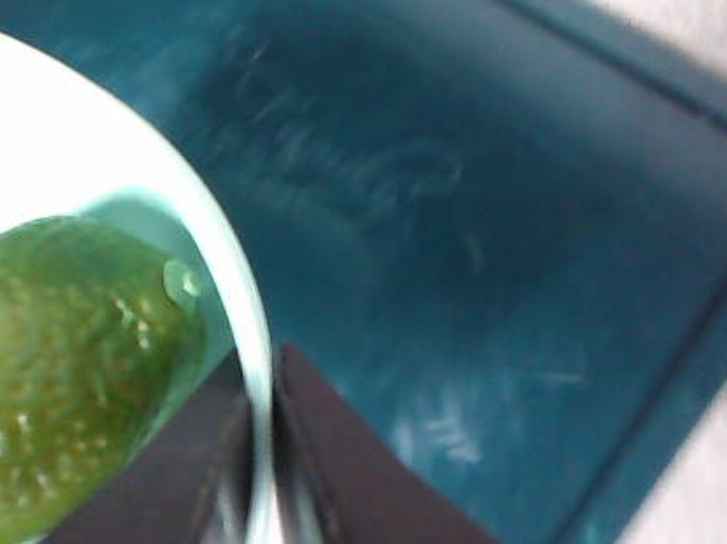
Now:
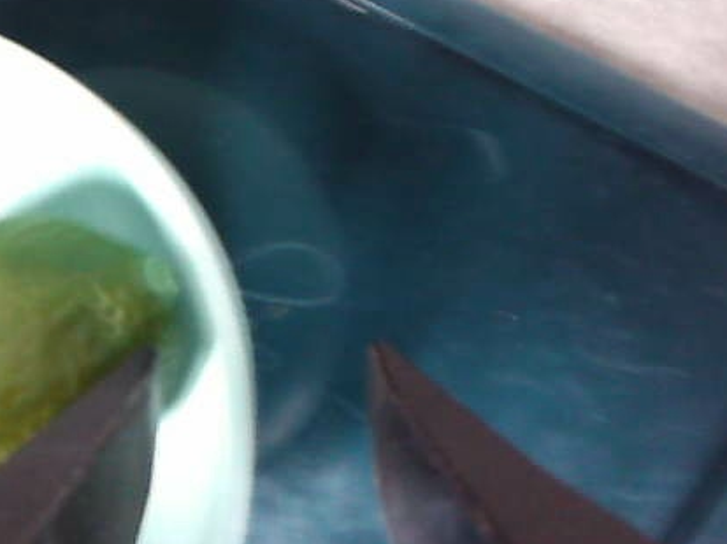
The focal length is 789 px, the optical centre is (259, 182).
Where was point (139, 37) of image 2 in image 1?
[346, 7]
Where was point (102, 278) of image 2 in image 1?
moved
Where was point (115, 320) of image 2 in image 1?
moved
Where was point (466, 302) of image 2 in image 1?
[556, 193]
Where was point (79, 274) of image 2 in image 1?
moved
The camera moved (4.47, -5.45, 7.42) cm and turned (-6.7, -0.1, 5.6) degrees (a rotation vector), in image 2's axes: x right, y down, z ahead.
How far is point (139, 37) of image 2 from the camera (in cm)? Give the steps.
Match in image 1: (346, 7)
Lens distortion: small
With the camera's turn undone = (346, 7) rotated by (6.7, 0.1, -5.6) degrees = (328, -101)
Disparity in x = 328 - 139 = 189 px
Pixels from centre = 328 - 259 = 69 px
Depth = (focal length × move right - pixels from centre × move ahead) / disparity = (789 × 4.47 - 69 × 7.42) / 189 = (3526.83 - 511.98) / 189 = 3014.85 / 189 = 16.0 cm
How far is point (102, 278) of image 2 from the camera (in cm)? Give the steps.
Match in image 1: it moved, so can't triangulate
Depth ≈ 12.7 cm
